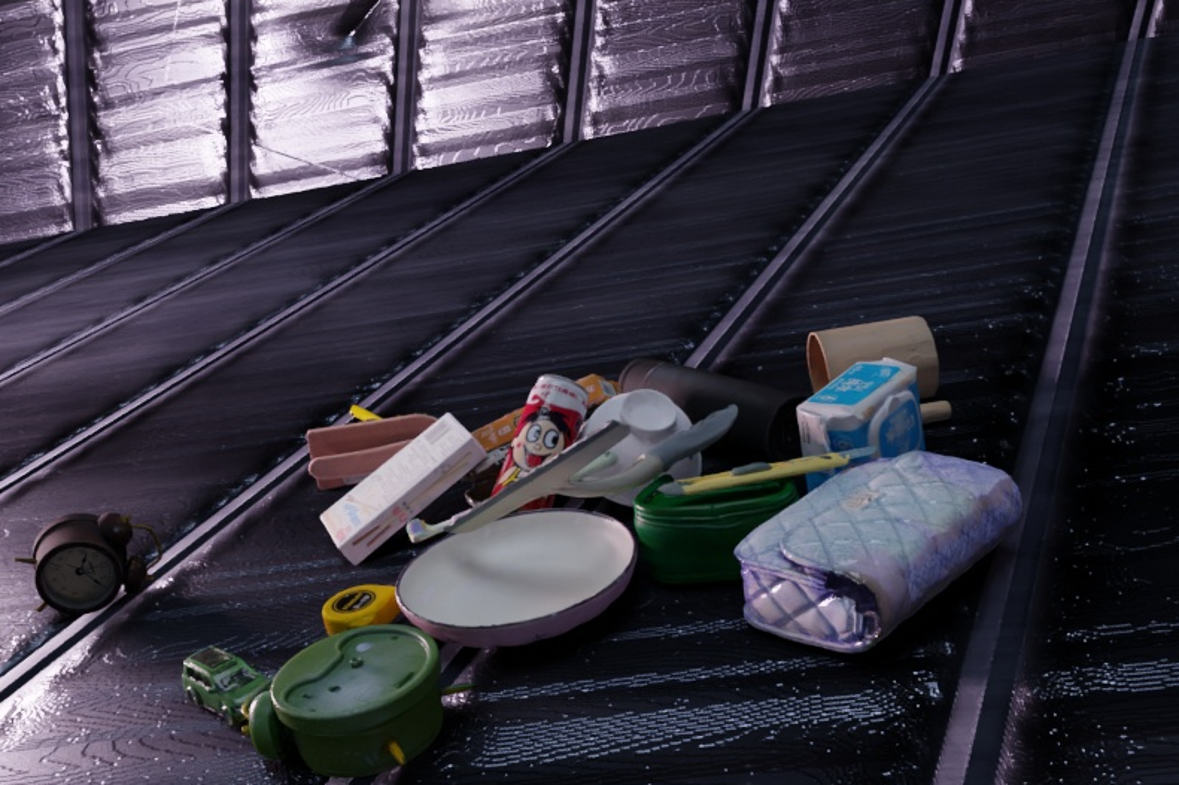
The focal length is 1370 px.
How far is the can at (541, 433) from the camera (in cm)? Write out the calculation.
Edges: (569, 378), (520, 508)
Actual size across the line of sight: about 12.2 cm
Apparent size = sqrt((569 - 520)^2 + (508 - 378)^2) = 139 px
Distance = focal length * actual size / apparent size = 1370 * 12.2 / 139 = 120.2 cm
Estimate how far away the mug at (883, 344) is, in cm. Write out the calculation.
Edges: (808, 370), (939, 370)
Actual size across the line of sight: about 12.3 cm
Apparent size = 939 - 808 = 131 px
Distance = focal length * actual size / apparent size = 1370 * 12.3 / 131 = 128.6 cm
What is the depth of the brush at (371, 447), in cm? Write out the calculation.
Edges: (306, 444), (436, 421)
Actual size across the line of sight: about 13.4 cm
Apparent size = sqrt((436 - 306)^2 + (444 - 421)^2) = 132 px
Distance = focal length * actual size / apparent size = 1370 * 13.4 / 132 = 139.1 cm
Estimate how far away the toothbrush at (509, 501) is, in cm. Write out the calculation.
Edges: (410, 539), (627, 434)
Actual size across the line of sight: about 20.3 cm
Apparent size = sqrt((627 - 410)^2 + (539 - 434)^2) = 241 px
Distance = focal length * actual size / apparent size = 1370 * 20.3 / 241 = 115.4 cm
